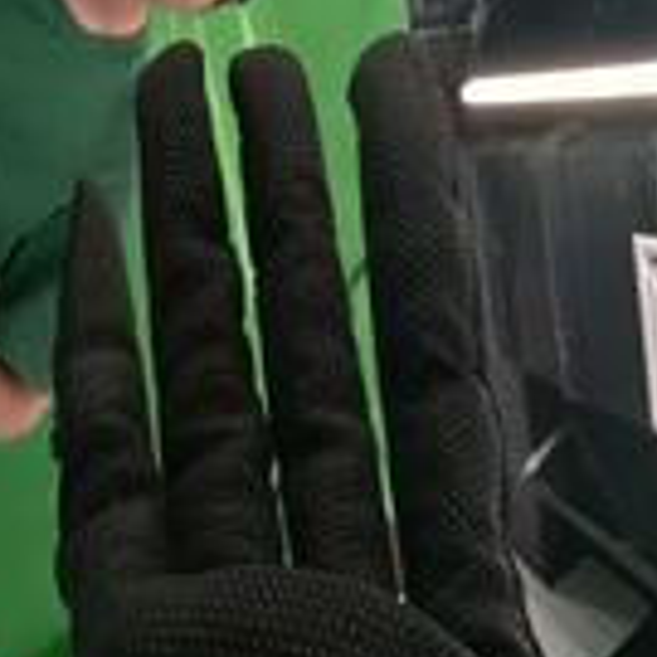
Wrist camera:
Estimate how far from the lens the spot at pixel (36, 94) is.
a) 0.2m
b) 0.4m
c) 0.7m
c
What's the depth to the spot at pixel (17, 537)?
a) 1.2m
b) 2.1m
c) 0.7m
a
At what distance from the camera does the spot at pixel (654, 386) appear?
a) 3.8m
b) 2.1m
b
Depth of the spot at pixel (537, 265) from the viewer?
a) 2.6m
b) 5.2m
a
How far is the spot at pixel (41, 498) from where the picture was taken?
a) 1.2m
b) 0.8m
a
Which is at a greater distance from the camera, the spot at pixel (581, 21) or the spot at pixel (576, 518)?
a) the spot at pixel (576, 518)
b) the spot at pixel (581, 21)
a
